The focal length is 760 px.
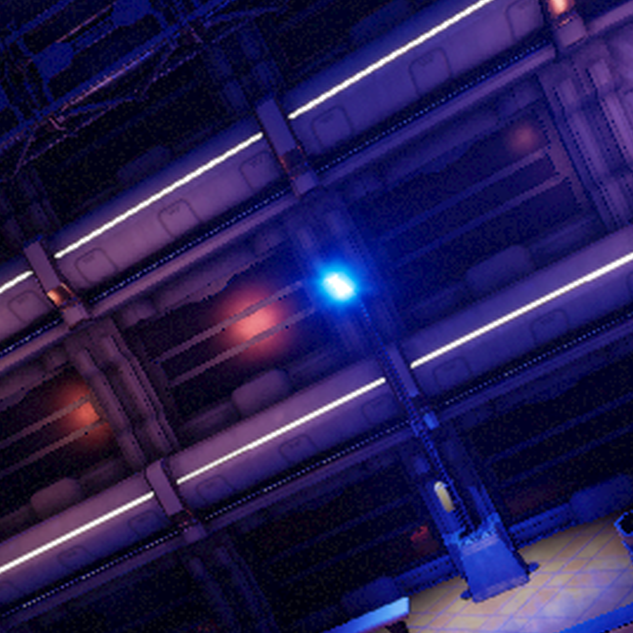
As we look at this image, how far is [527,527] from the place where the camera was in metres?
14.1

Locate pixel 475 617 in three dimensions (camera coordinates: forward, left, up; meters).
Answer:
(12.10, -2.70, -5.14)

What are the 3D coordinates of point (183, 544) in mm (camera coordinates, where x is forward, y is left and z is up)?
(14388, 2641, -4576)

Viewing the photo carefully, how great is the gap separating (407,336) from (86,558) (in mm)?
7678

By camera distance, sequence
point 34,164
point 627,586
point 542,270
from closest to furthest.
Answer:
point 627,586, point 542,270, point 34,164

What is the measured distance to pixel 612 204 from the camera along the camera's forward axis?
13.5 m

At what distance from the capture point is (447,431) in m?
14.1

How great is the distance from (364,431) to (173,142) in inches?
258

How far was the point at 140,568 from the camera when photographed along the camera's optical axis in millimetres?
15361

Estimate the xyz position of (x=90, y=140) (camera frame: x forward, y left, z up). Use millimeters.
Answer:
(15409, 4365, 3225)

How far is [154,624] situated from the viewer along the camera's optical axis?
15.5 metres

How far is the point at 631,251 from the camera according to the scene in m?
12.8

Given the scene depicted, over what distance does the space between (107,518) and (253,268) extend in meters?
5.65

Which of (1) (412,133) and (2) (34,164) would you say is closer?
(1) (412,133)

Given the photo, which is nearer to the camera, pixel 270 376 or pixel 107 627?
pixel 270 376

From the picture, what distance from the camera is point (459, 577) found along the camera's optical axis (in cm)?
1419

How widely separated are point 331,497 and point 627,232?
7.18 meters

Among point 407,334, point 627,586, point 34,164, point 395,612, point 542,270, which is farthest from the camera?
point 34,164

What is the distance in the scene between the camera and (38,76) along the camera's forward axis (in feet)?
39.0

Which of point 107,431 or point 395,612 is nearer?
point 395,612

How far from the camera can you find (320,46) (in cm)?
1475

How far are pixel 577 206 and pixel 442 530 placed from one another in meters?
6.48

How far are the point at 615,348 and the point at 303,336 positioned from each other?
580 centimetres
